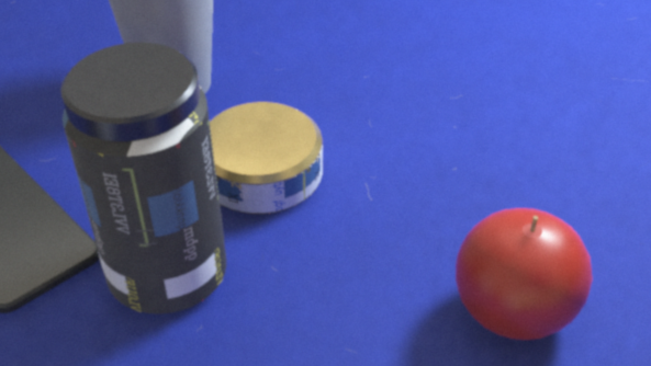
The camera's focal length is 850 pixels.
Question: Is it the can at (266, 157) or the jar at (147, 174) that's farther from the camera?
Answer: the can

Question: Is it the cup at (168, 11) or pixel (490, 313) that's farther from the camera?
Answer: the cup at (168, 11)

Question: Is it pixel (514, 326) or pixel (74, 219) that's farther from the camera?
Answer: pixel (74, 219)

Question: Find out if pixel (224, 151) is farther than 30 cm from the camera
Answer yes or no.
Answer: yes

Question: Estimate how far from the lens pixel (295, 119) is.
Answer: 58.5 cm

